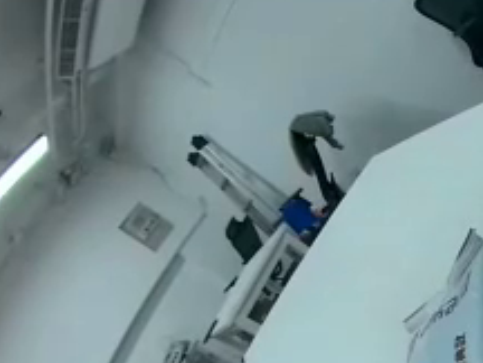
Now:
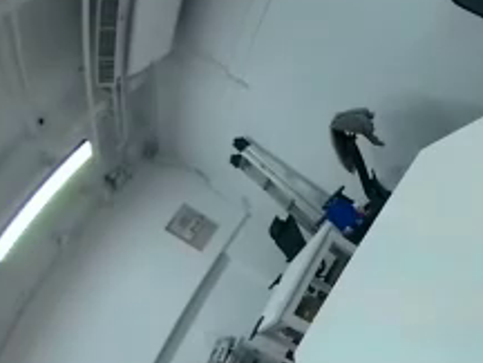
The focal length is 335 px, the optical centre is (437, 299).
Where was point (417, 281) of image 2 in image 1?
[359, 285]
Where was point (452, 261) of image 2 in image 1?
[391, 266]
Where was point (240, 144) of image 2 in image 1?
[198, 142]
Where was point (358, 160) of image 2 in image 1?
[317, 162]
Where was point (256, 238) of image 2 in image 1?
[211, 239]
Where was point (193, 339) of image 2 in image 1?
[147, 342]
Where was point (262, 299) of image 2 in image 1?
[217, 301]
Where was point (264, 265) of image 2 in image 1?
[220, 267]
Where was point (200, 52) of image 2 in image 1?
[162, 47]
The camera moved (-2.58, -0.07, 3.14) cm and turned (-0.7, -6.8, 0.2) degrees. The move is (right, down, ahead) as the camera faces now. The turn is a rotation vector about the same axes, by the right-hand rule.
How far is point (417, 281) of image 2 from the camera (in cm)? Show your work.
In image 1: (359, 285)
Lens distortion: small
Without the rotation = (359, 285) rotated by (0.7, 6.8, -0.2) degrees = (400, 281)
Shift in x = 400 − 417 = -17 px
Pixels from centre = 400 − 437 = -37 px
Depth = (focal length × move right − pixels from centre × move ahead) / shift = (335 × (-2.58) − (-37) × 3.14) / (-17) = (-864.3 − (-116.18)) / (-17) = -748.12 / (-17) = 44.0 cm
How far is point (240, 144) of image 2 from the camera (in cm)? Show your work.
In image 1: (198, 142)
Lens distortion: too large to triangulate
Depth by eye ≈ 299.9 cm
